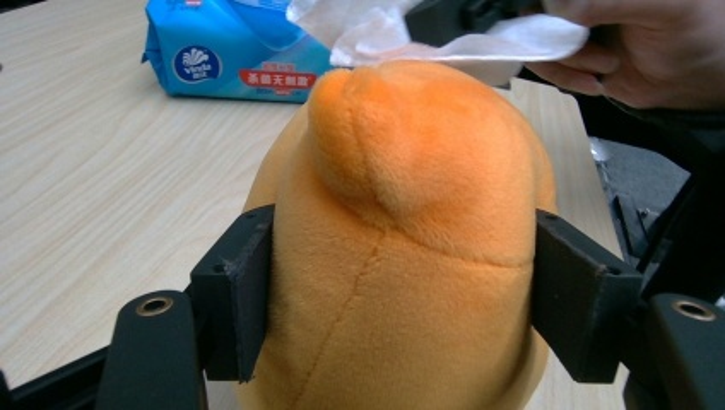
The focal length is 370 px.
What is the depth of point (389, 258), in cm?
6.9
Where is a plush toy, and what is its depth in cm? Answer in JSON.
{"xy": [406, 175], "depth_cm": 6.7}
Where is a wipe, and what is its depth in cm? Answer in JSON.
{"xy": [358, 26], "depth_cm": 12.5}
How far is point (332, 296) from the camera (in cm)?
7.2
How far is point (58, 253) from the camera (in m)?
0.19
